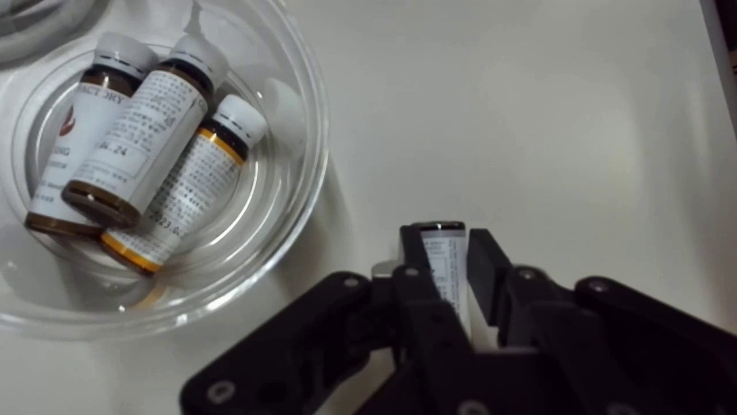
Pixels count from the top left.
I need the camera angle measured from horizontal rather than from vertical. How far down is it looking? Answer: 71°.
